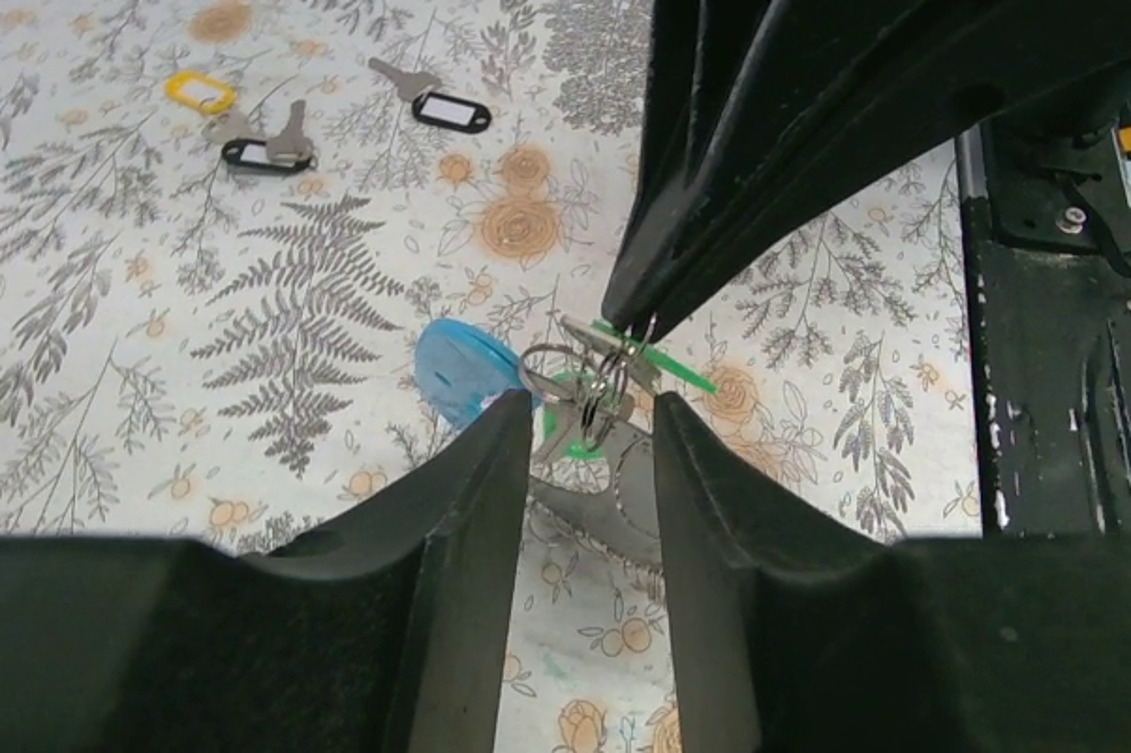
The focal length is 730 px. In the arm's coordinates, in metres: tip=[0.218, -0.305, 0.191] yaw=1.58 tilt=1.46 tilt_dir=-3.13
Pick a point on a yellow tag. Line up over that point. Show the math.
Yellow tag: pixel (198, 91)
Going straight down, the gripper lands at: (595, 594)
Gap right in the image ≈ -0.240 m
Gap up in the image ≈ 0.285 m
Image right, in the arm's axes = (cos(yaw), sin(yaw)) = (cos(1.58), sin(1.58)) = (-0.009, 1.000)
Image up, in the arm's axes = (-sin(yaw), cos(yaw)) = (-1.000, -0.009)
Move = gap right × image right + gap up × image up = -0.240 × (-0.009, 1.000) + 0.285 × (-1.000, -0.009) = (-0.283, -0.243) m
Target = tip + move = (0.218, -0.305) + (-0.283, -0.243) = (-0.065, -0.548) m
Length of the move = √((-0.283)² + (-0.243)²) = 0.373 m
Lined up to begin with (within 0.02 m)? 0.373 ≥ 0.02, so no
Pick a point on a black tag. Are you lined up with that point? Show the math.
Black tag: pixel (448, 111)
Going straight down, the gripper lands at: (595, 594)
Gap right in the image ≈ -0.087 m
Gap up in the image ≈ 0.266 m
Image right, in the arm's axes = (cos(yaw), sin(yaw)) = (cos(1.58), sin(1.58)) = (-0.009, 1.000)
Image up, in the arm's axes = (-sin(yaw), cos(yaw)) = (-1.000, -0.009)
Move = gap right × image right + gap up × image up = -0.087 × (-0.009, 1.000) + 0.266 × (-1.000, -0.009) = (-0.265, -0.089) m
Target = tip + move = (0.218, -0.305) + (-0.265, -0.089) = (-0.047, -0.394) m
Length of the move = √((-0.265)² + (-0.089)²) = 0.280 m
Lined up (within 0.02 m)? 0.280 ≥ 0.02, so no
